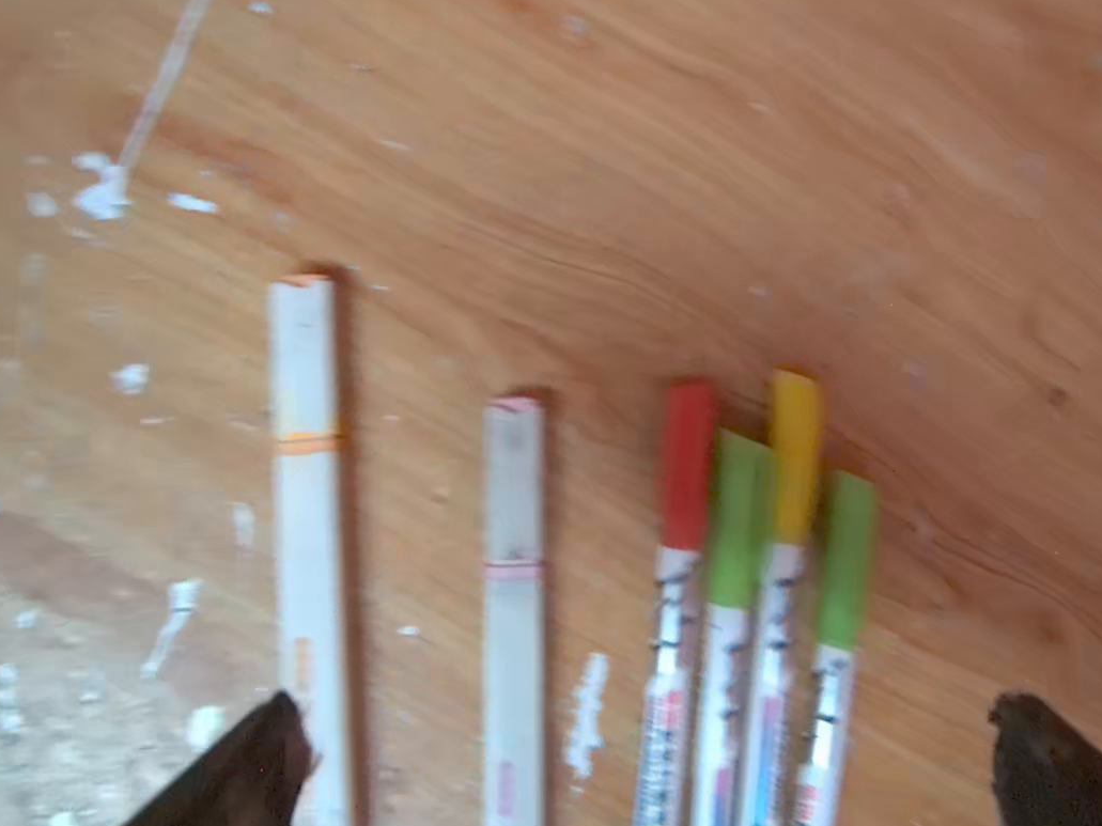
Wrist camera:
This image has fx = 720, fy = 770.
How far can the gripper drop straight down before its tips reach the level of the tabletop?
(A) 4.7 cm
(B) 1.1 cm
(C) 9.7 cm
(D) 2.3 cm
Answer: (C) 9.7 cm
